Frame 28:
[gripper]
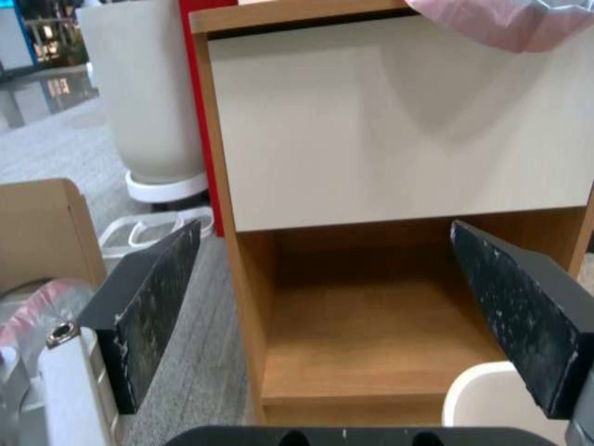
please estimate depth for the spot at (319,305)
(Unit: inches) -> approx. 21.7 inches
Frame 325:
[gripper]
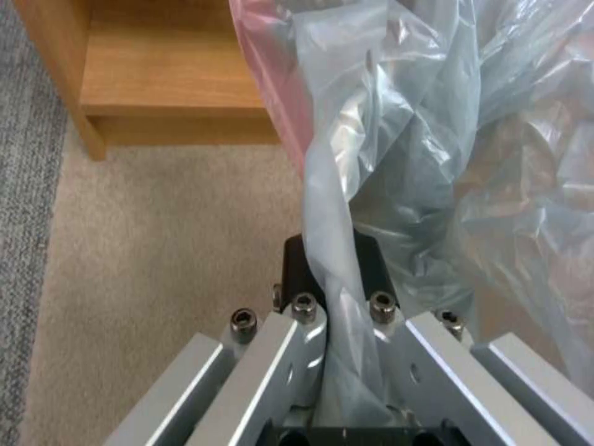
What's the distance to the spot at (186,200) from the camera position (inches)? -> approx. 13.8 inches
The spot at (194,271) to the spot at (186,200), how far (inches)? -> approx. 2.6 inches
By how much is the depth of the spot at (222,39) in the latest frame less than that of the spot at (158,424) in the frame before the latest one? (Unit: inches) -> 5.7 inches
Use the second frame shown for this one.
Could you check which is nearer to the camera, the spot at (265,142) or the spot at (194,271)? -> the spot at (194,271)
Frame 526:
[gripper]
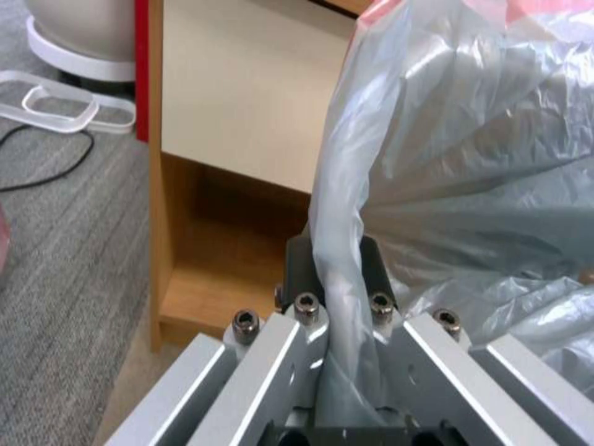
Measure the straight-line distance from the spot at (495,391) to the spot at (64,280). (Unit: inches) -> approx. 24.7 inches
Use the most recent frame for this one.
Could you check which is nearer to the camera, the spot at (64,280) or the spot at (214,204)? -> the spot at (64,280)
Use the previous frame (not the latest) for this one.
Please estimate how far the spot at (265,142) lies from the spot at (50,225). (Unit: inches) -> approx. 9.7 inches
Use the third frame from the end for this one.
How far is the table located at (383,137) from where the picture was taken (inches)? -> approx. 11.3 inches
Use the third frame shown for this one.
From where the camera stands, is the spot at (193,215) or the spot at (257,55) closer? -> the spot at (257,55)
